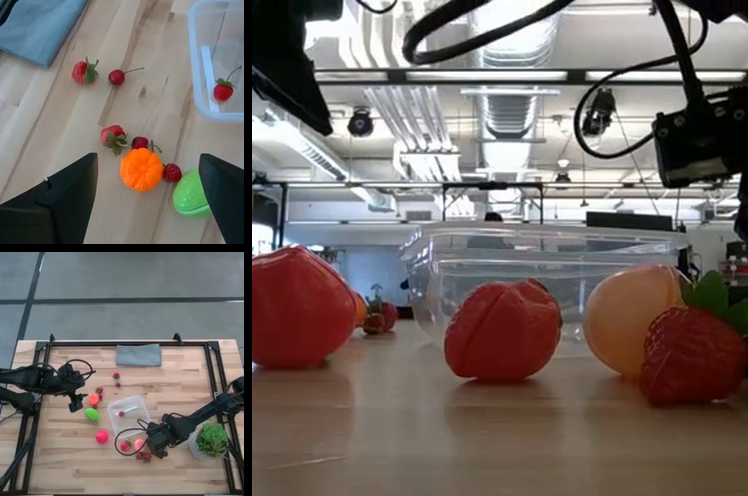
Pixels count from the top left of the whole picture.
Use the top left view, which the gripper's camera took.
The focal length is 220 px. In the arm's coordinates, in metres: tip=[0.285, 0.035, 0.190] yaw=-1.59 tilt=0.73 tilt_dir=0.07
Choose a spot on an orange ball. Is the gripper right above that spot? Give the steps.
Orange ball: pixel (140, 168)
Going straight down, the gripper lands at: (149, 190)
Offset right in the image ≈ -0.009 m
Offset up in the image ≈ 0.025 m
Image right, in the arm's axes = (cos(yaw), sin(yaw)) = (cos(-1.59), sin(-1.59)) = (-0.019, -1.000)
Image up, in the arm's axes = (-sin(yaw), cos(yaw)) = (1.000, -0.019)
Move = offset right × image right + offset up × image up = -0.009 × (-0.019, -1.000) + 0.025 × (1.000, -0.019) = (0.025, 0.009) m
New position = tip + move = (0.285, 0.035) + (0.025, 0.009) = (0.310, 0.044) m
Distance to move = √(0.025² + 0.009²) = 0.027 m
Lined up (within 0.02 m)? 0.027 ≥ 0.02, so no
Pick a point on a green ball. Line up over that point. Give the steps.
Green ball: pixel (192, 197)
Going straight down, the gripper lands at: (149, 190)
Offset right in the image ≈ 0.047 m
Offset up in the image ≈ -0.009 m
Image right, in the arm's axes = (cos(yaw), sin(yaw)) = (cos(-1.59), sin(-1.59)) = (-0.019, -1.000)
Image up, in the arm's axes = (-sin(yaw), cos(yaw)) = (1.000, -0.019)
Move = offset right × image right + offset up × image up = 0.047 × (-0.019, -1.000) + (-0.009) × (1.000, -0.019) = (-0.010, -0.047) m
New position = tip + move = (0.285, 0.035) + (-0.010, -0.047) = (0.275, -0.012) m
Distance to move = √((-0.010)² + (-0.047)²) = 0.048 m
Lined up before moving (within 0.02 m)? 0.048 ≥ 0.02, so no
